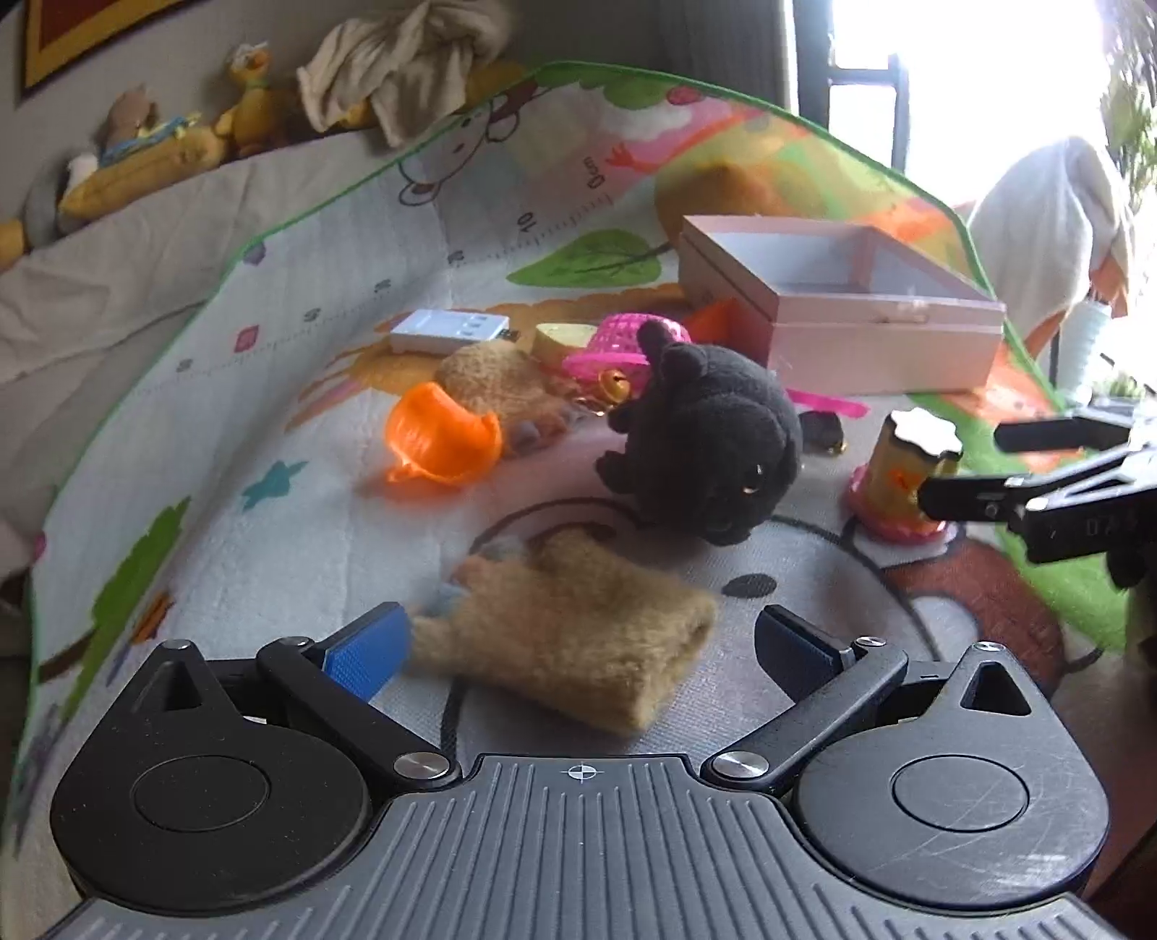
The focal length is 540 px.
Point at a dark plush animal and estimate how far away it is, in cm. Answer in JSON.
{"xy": [706, 449], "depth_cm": 17.9}
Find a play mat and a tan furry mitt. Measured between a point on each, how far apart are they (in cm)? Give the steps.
Play mat: pixel (304, 521), depth ≈ 23.5 cm
Tan furry mitt: pixel (572, 644), depth ≈ 15.4 cm
Gap in the image plane ≈ 13.2 cm
Depth gap = 23.5 − 15.4 = 8.1 cm
Distance = √(gap in the image plane² + depth gap²) = √(13.2² + 8.1²) = 15.5 cm
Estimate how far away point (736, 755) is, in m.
0.063
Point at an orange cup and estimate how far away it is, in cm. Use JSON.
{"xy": [442, 434], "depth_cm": 24.8}
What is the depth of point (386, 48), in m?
0.736
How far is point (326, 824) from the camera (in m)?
0.047
